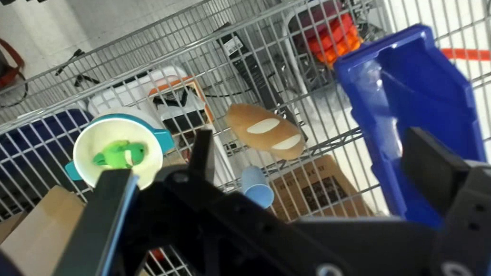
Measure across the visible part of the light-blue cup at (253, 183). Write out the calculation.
Actual span ≈ 7.5 cm
Opposite edges: (244, 169), (268, 207)
Span in the image = √((268 − 244)² + (207 − 169)²) = 45 px
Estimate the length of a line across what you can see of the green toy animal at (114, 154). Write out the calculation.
Actual span ≈ 7.6 cm
Opposite edges: (94, 155), (145, 153)
Span in the image = √((145 − 94)² + (155 − 153)²) = 51 px
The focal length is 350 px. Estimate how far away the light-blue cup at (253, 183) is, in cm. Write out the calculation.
Distance = focal length × actual span ÷ span in the image = 350 × 7.5 ÷ 45 = 58.3 cm
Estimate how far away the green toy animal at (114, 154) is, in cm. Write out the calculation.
Distance = focal length × actual span ÷ span in the image = 350 × 7.6 ÷ 51 = 52.2 cm
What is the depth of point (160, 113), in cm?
93.5
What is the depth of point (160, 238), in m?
0.12
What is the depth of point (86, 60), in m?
1.17
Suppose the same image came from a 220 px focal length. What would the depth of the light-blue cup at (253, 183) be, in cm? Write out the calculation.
Distance = focal length × actual span ÷ span in the image = 220 × 7.5 ÷ 45 = 36.7 cm
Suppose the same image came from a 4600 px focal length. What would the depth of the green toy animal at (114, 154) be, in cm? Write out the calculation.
Distance = focal length × actual span ÷ span in the image = 4600 × 7.6 ÷ 51 = 685.5 cm
